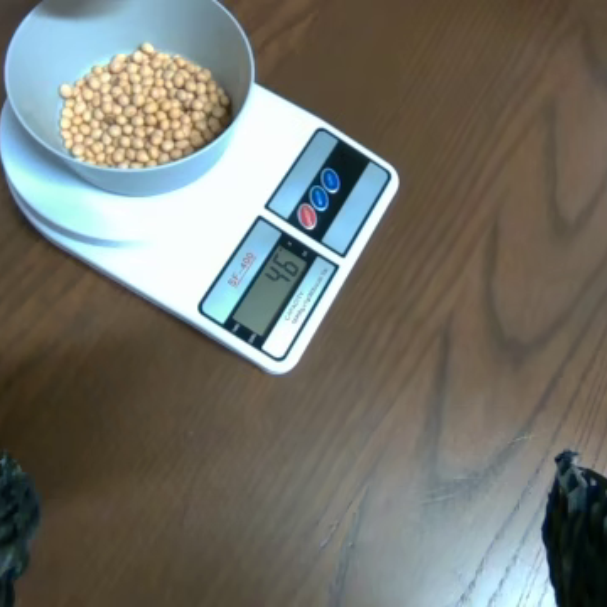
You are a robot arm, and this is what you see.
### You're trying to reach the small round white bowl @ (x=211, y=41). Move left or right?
Left.

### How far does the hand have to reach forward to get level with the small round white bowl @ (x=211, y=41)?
26.9 cm.

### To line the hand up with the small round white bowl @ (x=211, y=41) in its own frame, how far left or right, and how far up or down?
4.7 cm left, 7.0 cm up.

